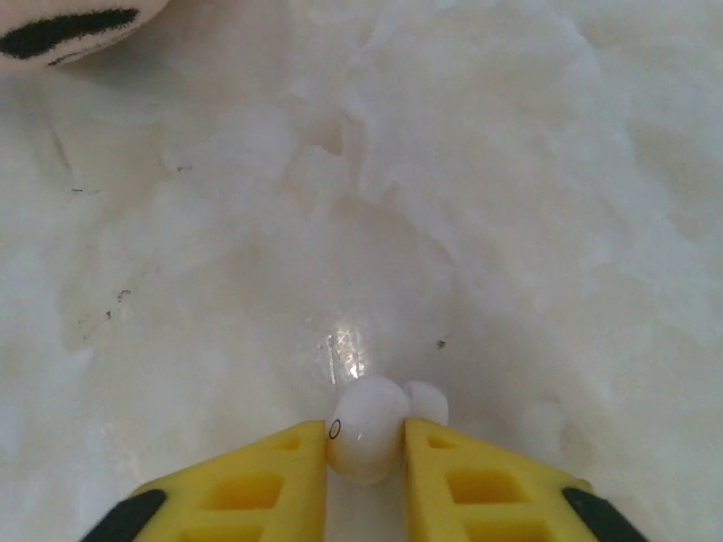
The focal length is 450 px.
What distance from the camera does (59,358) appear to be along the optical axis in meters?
0.108

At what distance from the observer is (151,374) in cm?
10.6

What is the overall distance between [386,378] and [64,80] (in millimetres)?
128

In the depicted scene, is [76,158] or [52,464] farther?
[76,158]

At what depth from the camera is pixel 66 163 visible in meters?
0.123

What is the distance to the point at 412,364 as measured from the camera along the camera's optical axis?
0.103 metres

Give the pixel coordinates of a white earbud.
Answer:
(372, 421)

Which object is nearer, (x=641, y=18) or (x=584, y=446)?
(x=584, y=446)

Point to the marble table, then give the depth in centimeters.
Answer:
(227,226), 11.5 centimeters

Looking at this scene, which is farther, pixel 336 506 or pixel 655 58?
pixel 655 58

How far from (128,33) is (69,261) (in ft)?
0.196

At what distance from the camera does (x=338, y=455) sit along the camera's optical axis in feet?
0.295

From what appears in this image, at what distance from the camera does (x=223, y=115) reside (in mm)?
124

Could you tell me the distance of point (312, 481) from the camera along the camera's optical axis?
0.067 meters

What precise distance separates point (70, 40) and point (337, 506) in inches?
4.75

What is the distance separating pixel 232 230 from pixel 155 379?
4.1cm

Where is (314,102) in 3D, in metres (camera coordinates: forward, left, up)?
(0.124, 0.013, 0.049)

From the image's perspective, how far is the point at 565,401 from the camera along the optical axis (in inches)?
3.89

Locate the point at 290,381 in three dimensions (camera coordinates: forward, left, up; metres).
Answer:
(0.104, 0.017, -0.025)
